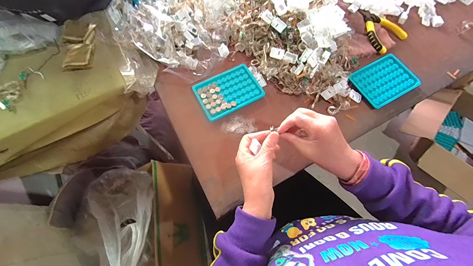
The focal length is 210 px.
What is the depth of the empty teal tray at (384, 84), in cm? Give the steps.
Opposite edges: (360, 94), (407, 67)
Real span ~ 12.0 cm
Apparent span = sqrt((407 - 360)**2 + (94 - 67)**2) = 54 px
Depth = focal length * real span / apparent span = 210 * 12.0 / 54 = 46.7 cm
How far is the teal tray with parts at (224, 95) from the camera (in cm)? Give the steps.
Opposite edges: (201, 106), (256, 79)
Real span ~ 13.3 cm
Apparent span = sqrt((256 - 201)**2 + (106 - 79)**2) = 61 px
Depth = focal length * real span / apparent span = 210 * 13.3 / 61 = 45.8 cm
